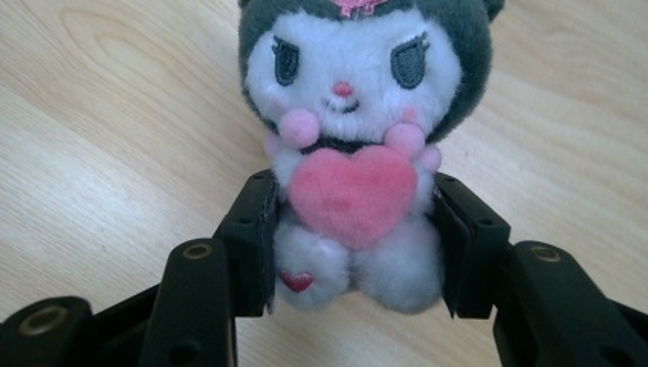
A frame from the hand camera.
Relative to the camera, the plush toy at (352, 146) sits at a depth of 71mm.
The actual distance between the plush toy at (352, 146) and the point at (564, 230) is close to 175mm.
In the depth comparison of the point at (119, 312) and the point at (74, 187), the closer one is the point at (119, 312).
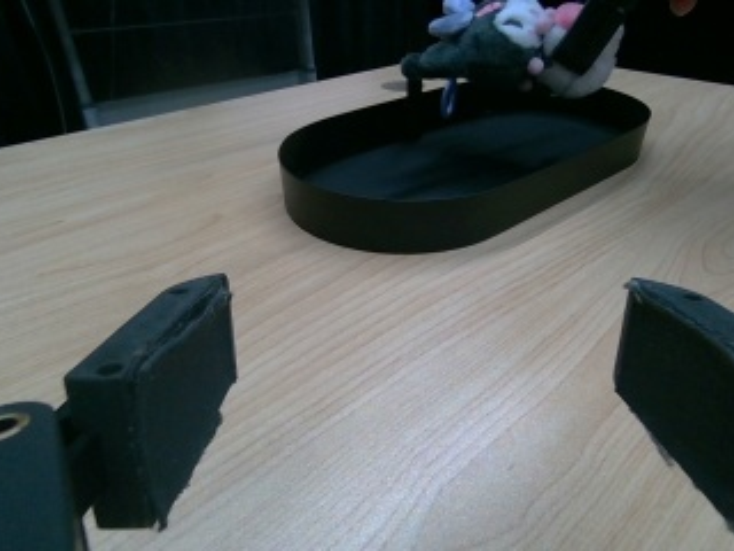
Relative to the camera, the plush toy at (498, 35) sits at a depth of 296mm.
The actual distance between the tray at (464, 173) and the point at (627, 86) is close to 323mm.
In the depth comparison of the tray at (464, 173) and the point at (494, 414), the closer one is the point at (494, 414).
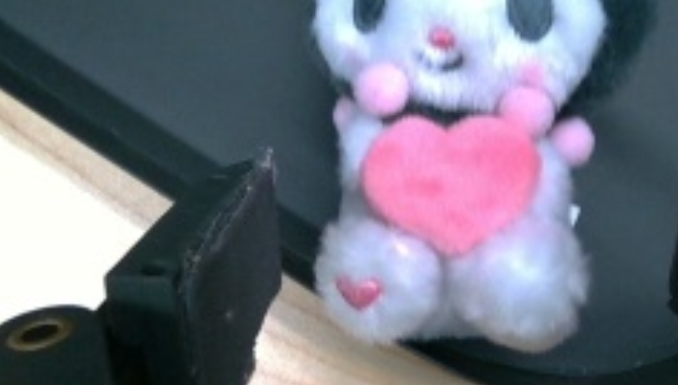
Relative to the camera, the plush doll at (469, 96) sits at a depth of 113mm.
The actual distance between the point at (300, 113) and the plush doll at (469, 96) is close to 58mm.
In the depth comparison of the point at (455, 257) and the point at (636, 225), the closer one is the point at (455, 257).
